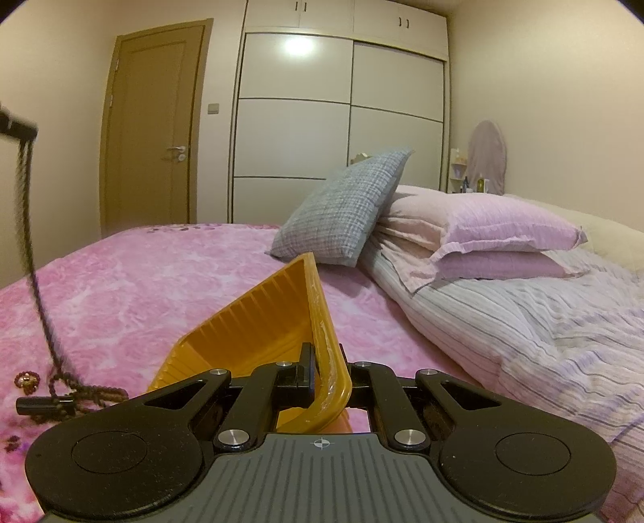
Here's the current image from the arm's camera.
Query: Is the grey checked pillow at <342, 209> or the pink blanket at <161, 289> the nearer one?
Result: the pink blanket
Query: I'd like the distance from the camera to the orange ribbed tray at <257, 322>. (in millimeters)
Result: Estimated at 320 mm.
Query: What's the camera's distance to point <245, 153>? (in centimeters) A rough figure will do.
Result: About 206 cm from the camera.
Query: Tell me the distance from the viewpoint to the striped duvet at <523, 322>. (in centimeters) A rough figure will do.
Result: The depth is 31 cm.
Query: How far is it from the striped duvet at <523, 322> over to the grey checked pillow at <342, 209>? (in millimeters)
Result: I'd say 494 mm.
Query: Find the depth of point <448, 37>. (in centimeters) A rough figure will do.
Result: Close to 191 cm.
